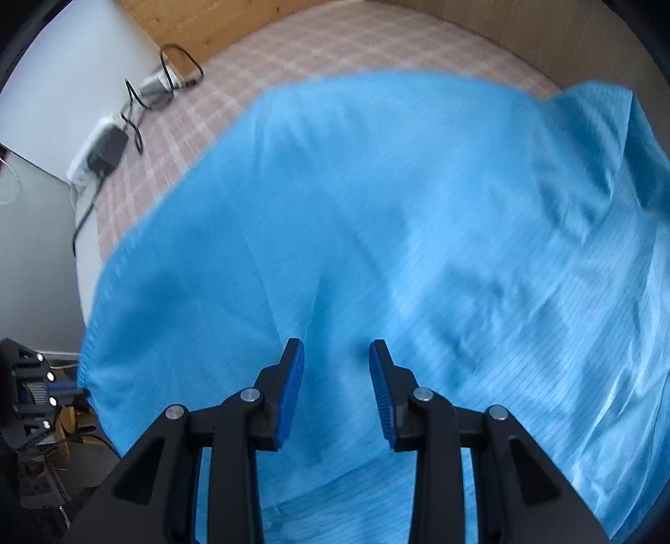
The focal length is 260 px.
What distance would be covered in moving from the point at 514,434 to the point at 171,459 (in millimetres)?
95

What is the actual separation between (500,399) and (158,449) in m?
0.16

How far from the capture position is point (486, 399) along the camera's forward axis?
0.11m

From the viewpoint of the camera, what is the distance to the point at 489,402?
0.11m

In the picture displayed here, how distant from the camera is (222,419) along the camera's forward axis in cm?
6.2

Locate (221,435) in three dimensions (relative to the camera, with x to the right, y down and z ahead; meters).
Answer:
(-0.030, 0.042, 0.056)

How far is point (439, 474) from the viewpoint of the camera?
0.140ft

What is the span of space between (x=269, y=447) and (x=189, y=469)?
26mm

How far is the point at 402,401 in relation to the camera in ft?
0.24

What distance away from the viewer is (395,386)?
0.08 meters

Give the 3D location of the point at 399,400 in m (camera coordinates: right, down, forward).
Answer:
(0.021, 0.039, 0.075)

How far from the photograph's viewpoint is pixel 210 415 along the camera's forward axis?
0.07 metres

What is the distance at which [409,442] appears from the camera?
61 mm

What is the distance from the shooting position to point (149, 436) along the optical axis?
51mm

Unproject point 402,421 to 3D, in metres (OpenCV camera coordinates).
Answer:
(0.020, 0.042, 0.067)
